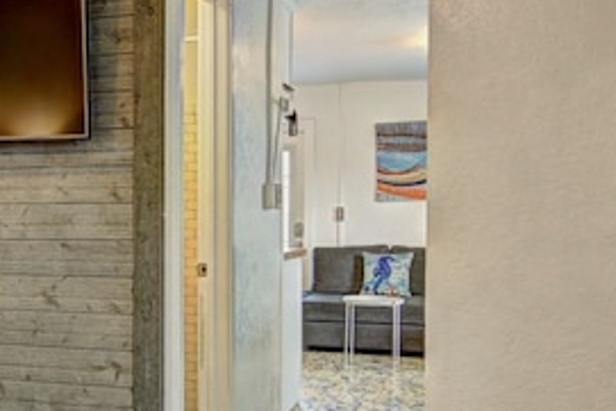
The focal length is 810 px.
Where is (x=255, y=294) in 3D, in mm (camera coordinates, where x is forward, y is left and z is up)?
(3854, 256, -424)

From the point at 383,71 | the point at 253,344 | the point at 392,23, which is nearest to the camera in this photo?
the point at 253,344

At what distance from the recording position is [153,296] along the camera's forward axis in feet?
8.52

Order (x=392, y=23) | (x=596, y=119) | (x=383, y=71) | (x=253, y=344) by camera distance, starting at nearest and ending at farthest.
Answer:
(x=596, y=119) → (x=253, y=344) → (x=392, y=23) → (x=383, y=71)

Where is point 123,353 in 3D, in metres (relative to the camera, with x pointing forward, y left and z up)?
(2.63, 0.61, -0.49)

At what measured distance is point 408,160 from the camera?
7752 millimetres

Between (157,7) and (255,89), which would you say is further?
(255,89)

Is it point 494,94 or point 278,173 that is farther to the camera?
point 278,173

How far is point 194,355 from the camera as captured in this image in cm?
385

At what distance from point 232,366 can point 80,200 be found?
46.3 inches

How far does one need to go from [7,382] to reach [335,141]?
18.0 feet

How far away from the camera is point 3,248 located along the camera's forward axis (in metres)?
2.72

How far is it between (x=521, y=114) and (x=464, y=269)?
0.47 meters

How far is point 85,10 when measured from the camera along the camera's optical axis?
102 inches

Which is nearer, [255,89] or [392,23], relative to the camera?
[255,89]

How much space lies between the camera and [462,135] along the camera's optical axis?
2.48 m

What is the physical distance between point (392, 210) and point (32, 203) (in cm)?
539

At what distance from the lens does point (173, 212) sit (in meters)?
2.68

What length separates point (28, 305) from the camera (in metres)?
2.70

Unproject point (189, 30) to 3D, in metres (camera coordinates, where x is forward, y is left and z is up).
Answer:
(4.05, 0.60, 0.86)

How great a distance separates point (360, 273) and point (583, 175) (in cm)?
501

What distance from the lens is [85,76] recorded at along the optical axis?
8.48 ft

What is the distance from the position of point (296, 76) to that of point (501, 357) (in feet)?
17.2
